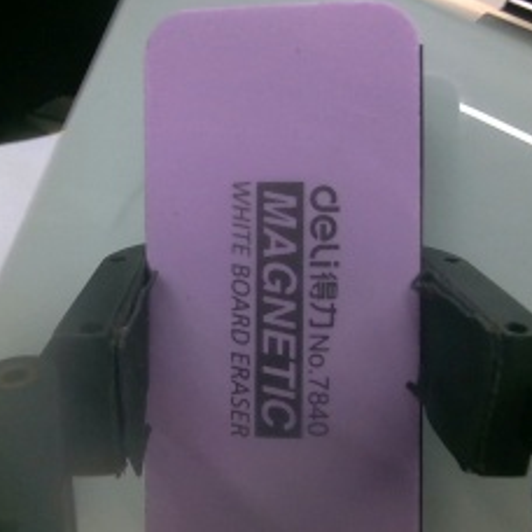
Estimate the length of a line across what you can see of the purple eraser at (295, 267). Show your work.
Real size ≈ 4.7 cm
Edges: (152, 267), (418, 267)
Size in the image = 418 - 152 = 266 px
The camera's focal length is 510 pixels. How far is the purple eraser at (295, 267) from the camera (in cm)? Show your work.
Distance from the camera = focal length · real size / size in the image = 510 · 4.7 / 266 = 9.0 cm
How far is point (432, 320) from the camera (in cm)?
8.4
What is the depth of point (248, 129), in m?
0.090
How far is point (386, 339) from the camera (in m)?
0.088
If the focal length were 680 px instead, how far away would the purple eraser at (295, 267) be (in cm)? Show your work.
Distance from the camera = focal length · real size / size in the image = 680 · 4.7 / 266 = 12.0 cm
